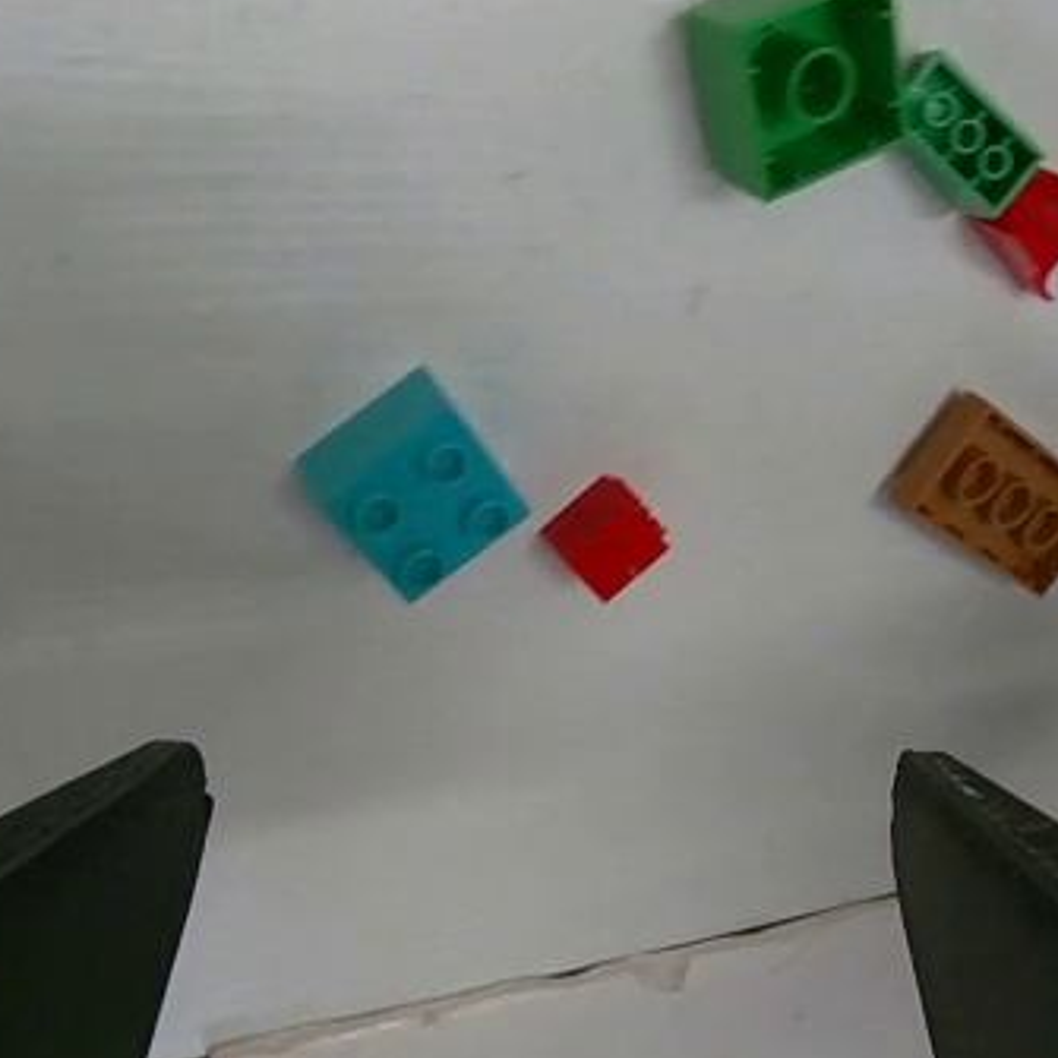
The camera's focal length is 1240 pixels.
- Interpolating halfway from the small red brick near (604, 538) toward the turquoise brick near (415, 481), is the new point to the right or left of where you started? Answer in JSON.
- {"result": "left"}
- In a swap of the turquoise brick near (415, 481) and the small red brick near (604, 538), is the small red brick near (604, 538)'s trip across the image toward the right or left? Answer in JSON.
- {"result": "left"}
